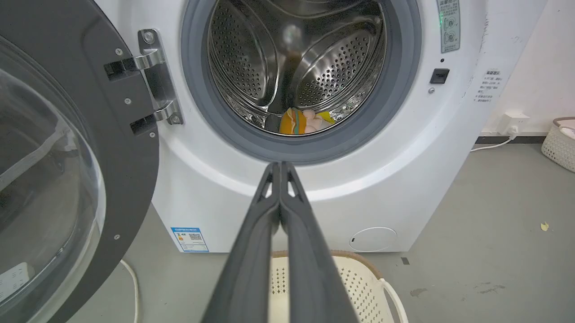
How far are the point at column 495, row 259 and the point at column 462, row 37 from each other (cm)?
They're about 63.2 centimeters apart.

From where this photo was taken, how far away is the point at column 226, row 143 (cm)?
Its depth is about 39.5 centimeters.

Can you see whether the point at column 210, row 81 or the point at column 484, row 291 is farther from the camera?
The point at column 484, row 291 is farther.

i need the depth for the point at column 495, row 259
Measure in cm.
Looks like 57.0 centimeters.

